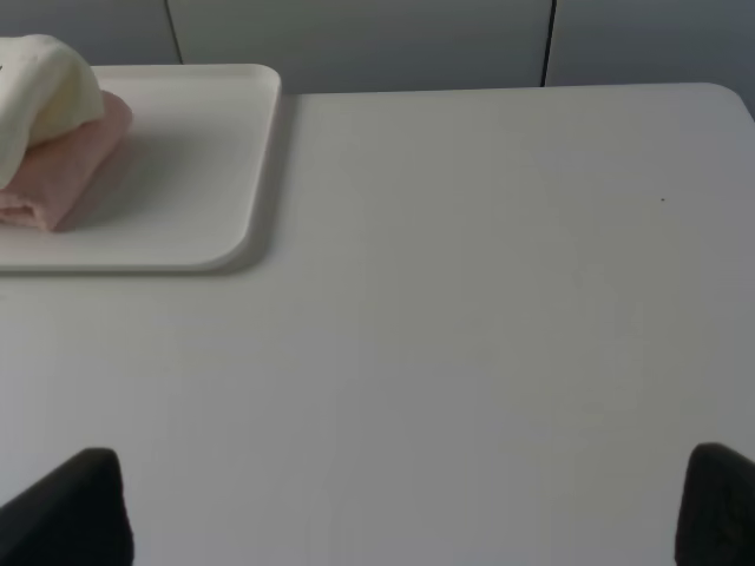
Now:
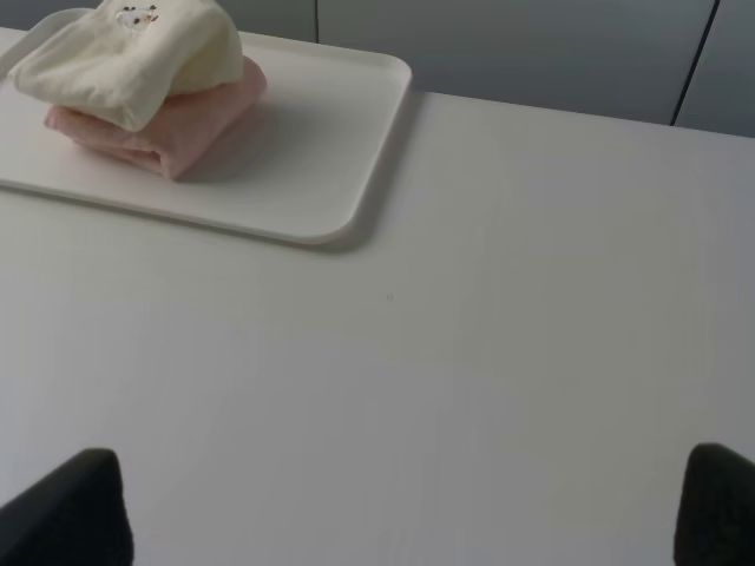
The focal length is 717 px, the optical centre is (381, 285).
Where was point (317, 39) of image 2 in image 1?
[180, 59]
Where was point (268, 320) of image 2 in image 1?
[178, 355]
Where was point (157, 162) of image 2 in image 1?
[31, 215]
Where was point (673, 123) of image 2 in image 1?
[542, 84]
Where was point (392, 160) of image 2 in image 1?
[276, 170]
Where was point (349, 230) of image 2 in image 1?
[245, 247]
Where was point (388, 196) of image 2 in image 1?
[279, 206]
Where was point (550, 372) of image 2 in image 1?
[465, 348]
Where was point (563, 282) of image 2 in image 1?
[463, 258]
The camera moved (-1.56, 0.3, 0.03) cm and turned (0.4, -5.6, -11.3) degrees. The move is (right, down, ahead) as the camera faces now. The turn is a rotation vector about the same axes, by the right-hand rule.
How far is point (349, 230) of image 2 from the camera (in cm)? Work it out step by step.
Same point in image 1: (245, 247)
Lens distortion: small
With the camera's turn undone = (245, 247) rotated by (-0.4, 5.6, 11.3) degrees = (326, 234)
Parallax in x = 326 − 349 = -23 px
Pixels from centre = 326 − 381 = -55 px
Depth = (focal length × move right − pixels from centre × move ahead) ÷ parallax = (717 × (-1.56) − (-55) × 0.03) ÷ (-23) = (-1118.52 − (-1.65)) ÷ (-23) = -1116.87 ÷ (-23) = 48.6 cm
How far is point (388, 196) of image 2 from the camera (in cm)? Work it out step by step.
Same point in image 1: (279, 206)
Lens distortion: small
With the camera's turn undone = (279, 206) rotated by (-0.4, 5.6, 11.3) degrees = (366, 200)
Parallax in x = 366 − 388 = -22 px
Pixels from centre = 366 − 381 = -15 px
Depth = (focal length × move right − pixels from centre × move ahead) ÷ parallax = (717 × (-1.56) − (-15) × 0.03) ÷ (-22) = (-1118.52 − (-0.45)) ÷ (-22) = -1118.07 ÷ (-22) = 50.8 cm
